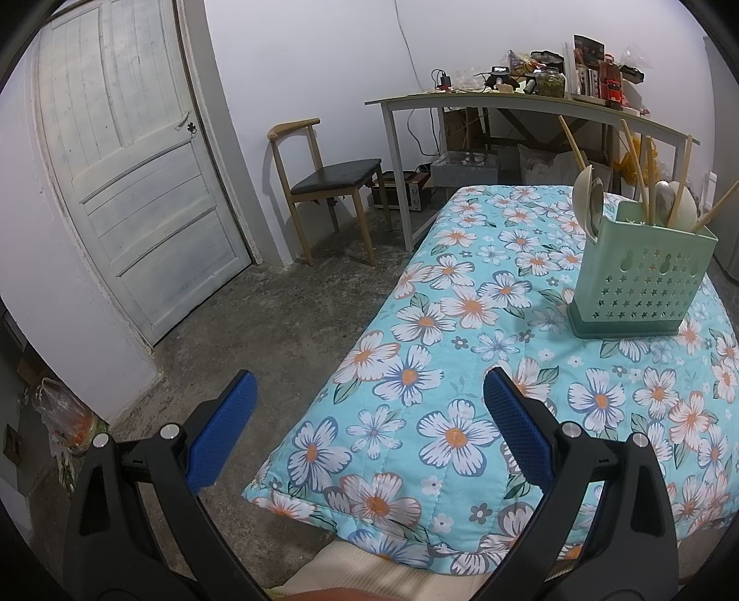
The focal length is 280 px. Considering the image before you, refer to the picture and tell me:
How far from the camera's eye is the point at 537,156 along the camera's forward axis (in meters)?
1.120

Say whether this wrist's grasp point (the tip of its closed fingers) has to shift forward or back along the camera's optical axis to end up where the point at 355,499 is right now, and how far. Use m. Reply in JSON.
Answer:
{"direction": "forward", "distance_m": 0.062}

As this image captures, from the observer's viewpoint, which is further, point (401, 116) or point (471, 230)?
point (401, 116)

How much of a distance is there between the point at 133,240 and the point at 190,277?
1.285ft

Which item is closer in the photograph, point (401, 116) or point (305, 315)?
point (305, 315)

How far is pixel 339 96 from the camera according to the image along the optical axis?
1.378 m

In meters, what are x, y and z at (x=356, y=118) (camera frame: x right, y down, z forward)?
(-0.092, -1.106, 1.537)

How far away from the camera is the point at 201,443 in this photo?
0.208 ft

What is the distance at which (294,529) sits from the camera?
20.95 inches

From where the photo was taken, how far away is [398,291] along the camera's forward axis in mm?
376

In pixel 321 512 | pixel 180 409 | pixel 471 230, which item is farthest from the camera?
pixel 180 409

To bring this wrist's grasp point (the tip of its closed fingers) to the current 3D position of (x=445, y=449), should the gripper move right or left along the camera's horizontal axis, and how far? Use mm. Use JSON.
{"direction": "right", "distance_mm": 60}

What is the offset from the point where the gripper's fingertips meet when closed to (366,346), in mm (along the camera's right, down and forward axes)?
(-6, 22, 179)

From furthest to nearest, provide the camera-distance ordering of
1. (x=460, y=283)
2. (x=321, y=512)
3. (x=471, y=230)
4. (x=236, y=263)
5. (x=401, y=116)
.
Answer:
(x=401, y=116), (x=236, y=263), (x=471, y=230), (x=460, y=283), (x=321, y=512)

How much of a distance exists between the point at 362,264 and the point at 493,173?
0.734 metres

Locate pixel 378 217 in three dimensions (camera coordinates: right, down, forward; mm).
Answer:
(42, -475, 1726)

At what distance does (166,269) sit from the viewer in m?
1.156

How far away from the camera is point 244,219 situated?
4.590ft

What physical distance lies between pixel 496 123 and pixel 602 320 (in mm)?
1917

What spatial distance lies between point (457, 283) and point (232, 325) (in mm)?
1116

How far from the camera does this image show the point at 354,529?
0.180 metres

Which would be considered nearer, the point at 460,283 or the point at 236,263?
the point at 460,283

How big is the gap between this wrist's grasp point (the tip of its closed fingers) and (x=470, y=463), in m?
0.137

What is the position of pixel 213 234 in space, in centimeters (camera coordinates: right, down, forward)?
(-85.1, -32.4, 133.5)

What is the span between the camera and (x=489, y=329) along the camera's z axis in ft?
0.953

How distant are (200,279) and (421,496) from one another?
4.993 ft

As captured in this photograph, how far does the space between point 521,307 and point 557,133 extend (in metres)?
1.701
